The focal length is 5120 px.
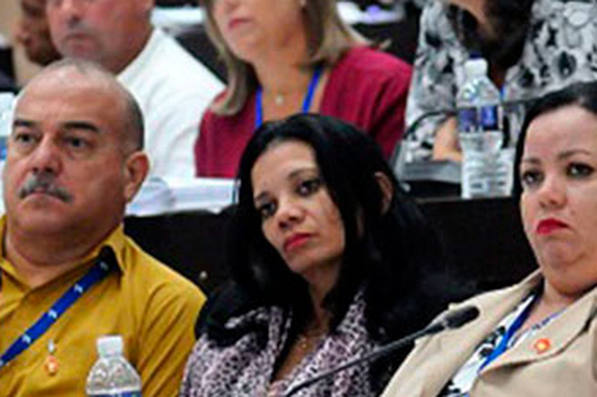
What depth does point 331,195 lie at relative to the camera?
822cm

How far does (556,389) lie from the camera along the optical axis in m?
7.56

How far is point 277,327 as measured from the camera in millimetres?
8348

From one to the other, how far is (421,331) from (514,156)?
1996 mm

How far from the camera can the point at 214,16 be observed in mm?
10840

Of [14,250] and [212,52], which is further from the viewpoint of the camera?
[212,52]

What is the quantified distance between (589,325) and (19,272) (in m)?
1.65

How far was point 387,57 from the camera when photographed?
34.9 feet

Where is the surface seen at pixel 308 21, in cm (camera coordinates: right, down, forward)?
(2, -37, 1066)

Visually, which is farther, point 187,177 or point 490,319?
point 187,177

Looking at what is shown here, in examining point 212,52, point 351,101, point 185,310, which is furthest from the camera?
point 212,52

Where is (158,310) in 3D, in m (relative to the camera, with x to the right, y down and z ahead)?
(-0.24, 0.19, 8.77)

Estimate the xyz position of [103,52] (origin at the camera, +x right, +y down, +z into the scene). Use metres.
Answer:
(-0.44, -0.33, 11.53)

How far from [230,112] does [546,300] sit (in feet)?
9.56

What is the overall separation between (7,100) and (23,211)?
2.23m

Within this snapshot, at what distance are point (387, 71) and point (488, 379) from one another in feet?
9.21

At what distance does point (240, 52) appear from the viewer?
10.7 m

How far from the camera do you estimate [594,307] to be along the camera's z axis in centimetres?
757

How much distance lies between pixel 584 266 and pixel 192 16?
5503 millimetres

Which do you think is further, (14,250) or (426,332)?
(14,250)

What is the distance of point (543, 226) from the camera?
7645 millimetres

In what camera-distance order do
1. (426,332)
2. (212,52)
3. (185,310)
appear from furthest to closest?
(212,52) > (185,310) > (426,332)

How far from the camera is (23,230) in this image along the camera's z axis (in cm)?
887
